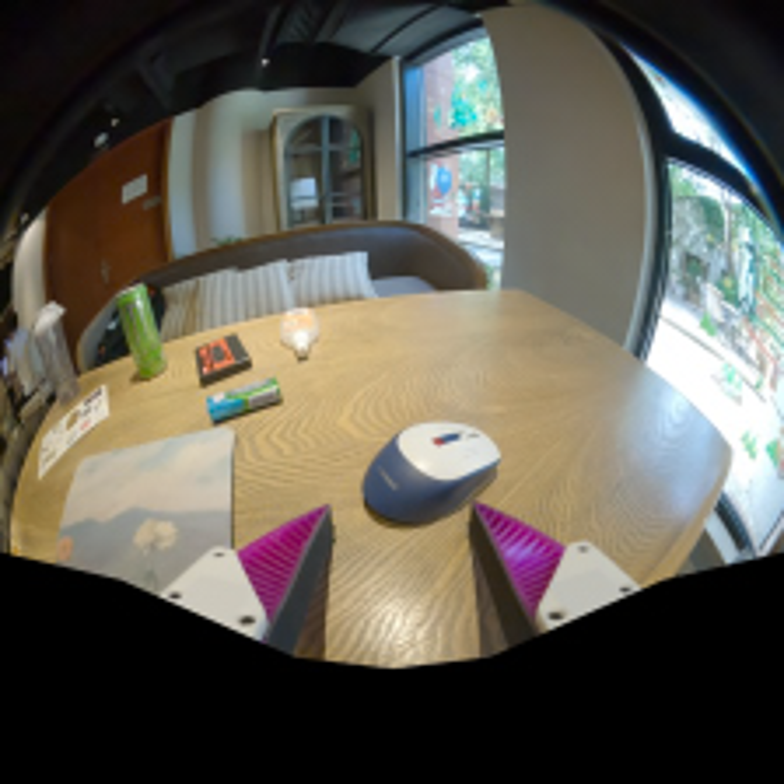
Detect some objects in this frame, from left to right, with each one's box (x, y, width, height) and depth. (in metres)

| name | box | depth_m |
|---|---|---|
| brown sofa | [77, 220, 409, 151] | 1.400 |
| green can | [116, 284, 52, 94] | 0.372 |
| striped pillow | [161, 280, 35, 63] | 1.138 |
| striped pillow | [192, 270, 53, 62] | 1.085 |
| black and orange box | [196, 332, 56, 53] | 0.385 |
| blue and green battery pack | [206, 378, 78, 46] | 0.290 |
| striped pillow | [238, 259, 60, 59] | 1.102 |
| glass door cabinet | [273, 108, 98, 123] | 1.928 |
| light bulb | [280, 308, 38, 52] | 0.424 |
| striped pillow | [290, 252, 88, 56] | 1.169 |
| white and blue computer mouse | [364, 424, 136, 98] | 0.195 |

